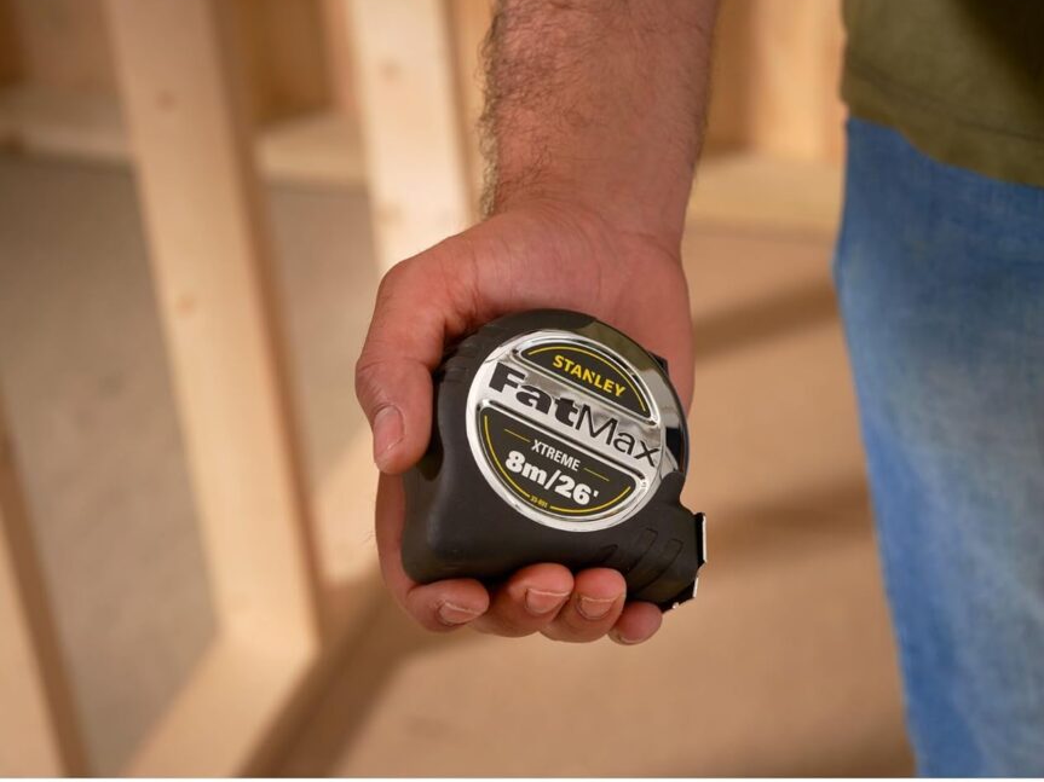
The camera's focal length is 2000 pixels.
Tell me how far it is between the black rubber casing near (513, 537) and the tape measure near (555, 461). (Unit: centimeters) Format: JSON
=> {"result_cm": 2.7}
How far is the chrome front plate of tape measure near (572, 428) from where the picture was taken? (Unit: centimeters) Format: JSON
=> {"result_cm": 61.0}
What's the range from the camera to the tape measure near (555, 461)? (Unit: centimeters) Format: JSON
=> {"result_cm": 60.7}
